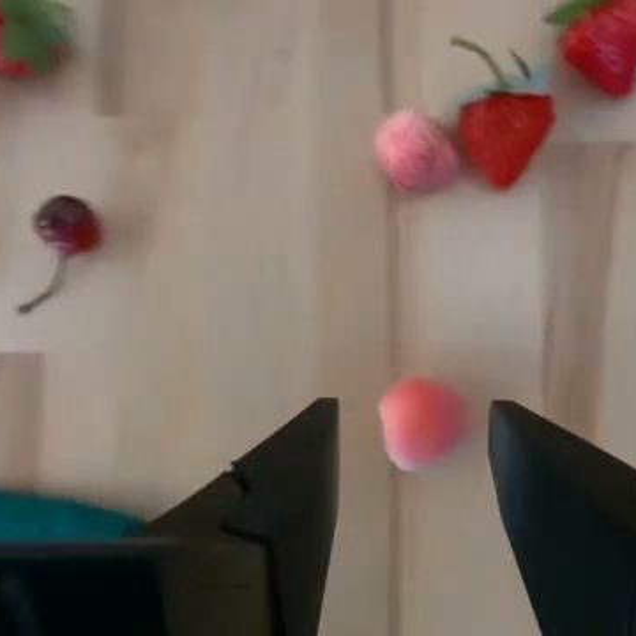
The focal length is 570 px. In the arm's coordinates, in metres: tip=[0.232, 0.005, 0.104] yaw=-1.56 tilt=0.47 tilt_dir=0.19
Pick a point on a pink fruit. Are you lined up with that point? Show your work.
Pink fruit: pixel (423, 405)
Spot straight below the gripper: (417, 409)
Offset right in the image ≈ 0.002 m
Offset up in the image ≈ 0.001 m
Image right, in the arm's axes = (cos(yaw), sin(yaw)) = (cos(-1.56), sin(-1.56)) = (0.011, -1.000)
Image up, in the arm's axes = (-sin(yaw), cos(yaw)) = (1.000, 0.011)
Move = offset right × image right + offset up × image up = 0.002 × (0.011, -1.000) + 0.001 × (1.000, 0.011) = (0.001, -0.002) m
Goal = tip + move = (0.232, 0.005) + (0.001, -0.002) = (0.233, 0.003) m
Length of the move = √(0.001² + (-0.002)²) = 0.002 m
Lined up (within 0.02 m)? 0.002 < 0.02, so yes
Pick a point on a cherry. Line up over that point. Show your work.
Cherry: pixel (66, 221)
Spot straight below the gripper: (417, 409)
Offset right in the image ≈ -0.127 m
Offset up in the image ≈ 0.068 m
Image right, in the arm's axes = (cos(yaw), sin(yaw)) = (cos(-1.56), sin(-1.56)) = (0.011, -1.000)
Image up, in the arm's axes = (-sin(yaw), cos(yaw)) = (1.000, 0.011)
Move = offset right × image right + offset up × image up = -0.127 × (0.011, -1.000) + 0.068 × (1.000, 0.011) = (0.067, 0.128) m
Goal = tip + move = (0.232, 0.005) + (0.067, 0.128) = (0.299, 0.133) m
Length of the move = √(0.067² + 0.128²) = 0.144 m
Lined up before the move (within 0.02 m)? 0.144 ≥ 0.02, so no
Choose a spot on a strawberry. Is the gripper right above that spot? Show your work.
Strawberry: pixel (506, 122)
Spot straight below the gripper: (417, 409)
Offset right in the image ≈ 0.032 m
Offset up in the image ≈ 0.097 m
Image right, in the arm's axes = (cos(yaw), sin(yaw)) = (cos(-1.56), sin(-1.56)) = (0.011, -1.000)
Image up, in the arm's axes = (-sin(yaw), cos(yaw)) = (1.000, 0.011)
Move = offset right × image right + offset up × image up = 0.032 × (0.011, -1.000) + 0.097 × (1.000, 0.011) = (0.097, -0.031) m
Goal = tip + move = (0.232, 0.005) + (0.097, -0.031) = (0.329, -0.026) m
Length of the move = √(0.097² + (-0.031)²) = 0.102 m
Lined up (within 0.02 m)? 0.102 ≥ 0.02, so no
